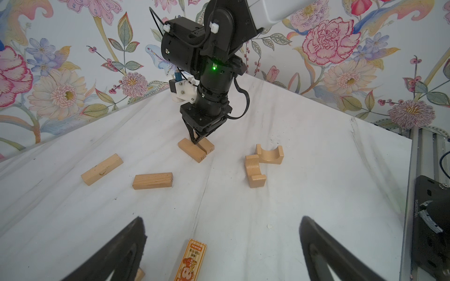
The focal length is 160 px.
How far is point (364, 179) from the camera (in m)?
0.346
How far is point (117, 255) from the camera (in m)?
0.071
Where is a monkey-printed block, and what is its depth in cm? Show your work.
Pixel: (192, 260)
Edge pixels: (182, 259), (200, 266)
Apparent size = sqrt((200 - 182)^2 + (266 - 259)^2) = 19 px
True size ≈ 2.9 cm
Distance = focal length * true size / apparent size = 160 * 2.9 / 19 = 24.4 cm
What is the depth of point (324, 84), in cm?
58.6
